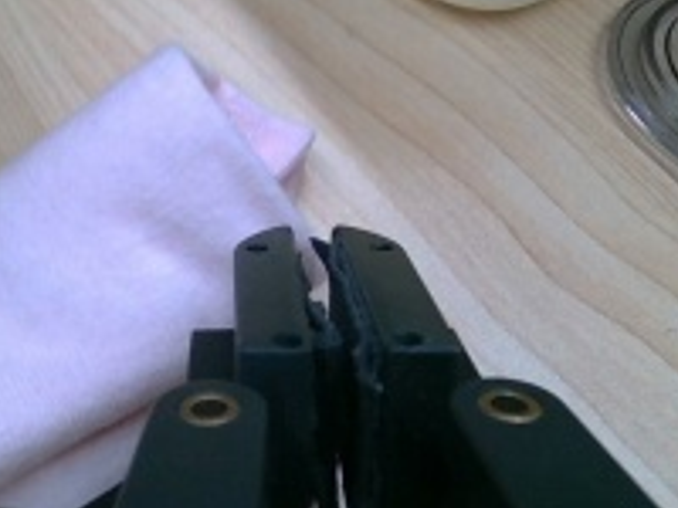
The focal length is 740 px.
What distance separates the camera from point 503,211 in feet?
0.508

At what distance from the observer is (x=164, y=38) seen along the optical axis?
0.160m

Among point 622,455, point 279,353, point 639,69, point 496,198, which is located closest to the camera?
point 279,353

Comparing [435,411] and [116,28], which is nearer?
[435,411]

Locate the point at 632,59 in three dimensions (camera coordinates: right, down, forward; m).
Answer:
(0.067, -0.045, 0.179)

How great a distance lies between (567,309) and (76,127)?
97mm

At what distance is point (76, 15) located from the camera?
159mm

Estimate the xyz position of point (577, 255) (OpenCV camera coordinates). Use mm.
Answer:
(47, 0, 153)

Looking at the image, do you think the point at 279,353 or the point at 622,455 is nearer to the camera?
the point at 279,353

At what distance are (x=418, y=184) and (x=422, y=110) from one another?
2.0cm

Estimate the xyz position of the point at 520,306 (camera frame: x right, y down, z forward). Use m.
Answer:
(0.034, 0.010, 0.145)

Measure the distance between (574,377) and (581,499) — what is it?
88 millimetres

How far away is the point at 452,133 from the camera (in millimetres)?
162

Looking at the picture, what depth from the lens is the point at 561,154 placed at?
0.542ft

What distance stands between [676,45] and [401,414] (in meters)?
0.147

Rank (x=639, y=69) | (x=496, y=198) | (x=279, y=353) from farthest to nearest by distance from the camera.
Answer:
(x=639, y=69), (x=496, y=198), (x=279, y=353)

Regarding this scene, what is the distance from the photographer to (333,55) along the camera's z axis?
0.548ft

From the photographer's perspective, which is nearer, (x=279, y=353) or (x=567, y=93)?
(x=279, y=353)

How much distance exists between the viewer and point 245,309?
7.6 centimetres

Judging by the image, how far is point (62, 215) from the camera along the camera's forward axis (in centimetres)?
10.5

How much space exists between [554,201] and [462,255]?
1.00 inches

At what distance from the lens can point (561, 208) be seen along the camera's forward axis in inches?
6.23

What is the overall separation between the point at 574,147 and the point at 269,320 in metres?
0.113
